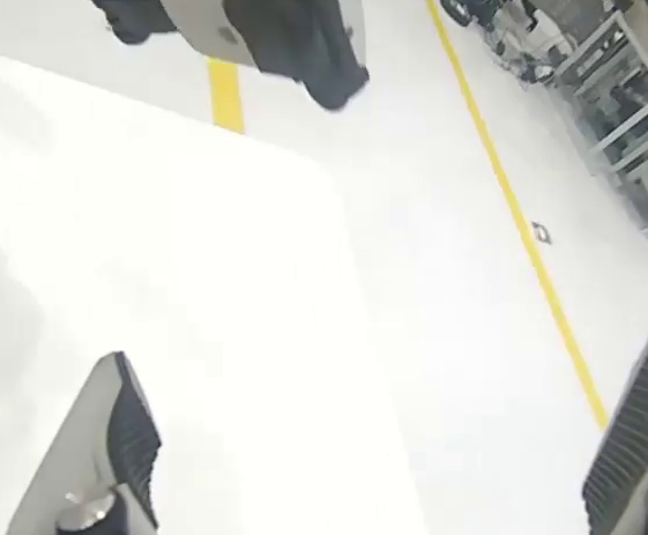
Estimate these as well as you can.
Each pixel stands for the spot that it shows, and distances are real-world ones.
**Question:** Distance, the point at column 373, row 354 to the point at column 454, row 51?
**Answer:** 314 cm

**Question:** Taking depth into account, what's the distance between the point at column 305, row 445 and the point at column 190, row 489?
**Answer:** 11 cm

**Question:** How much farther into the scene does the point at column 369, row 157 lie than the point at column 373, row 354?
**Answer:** 154 cm

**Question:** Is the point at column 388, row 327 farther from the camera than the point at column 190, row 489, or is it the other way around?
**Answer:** the point at column 388, row 327

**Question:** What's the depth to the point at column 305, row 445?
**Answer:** 45 cm

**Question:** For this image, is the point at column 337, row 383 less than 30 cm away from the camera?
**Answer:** no

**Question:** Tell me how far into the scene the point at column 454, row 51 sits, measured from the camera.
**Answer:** 325 cm

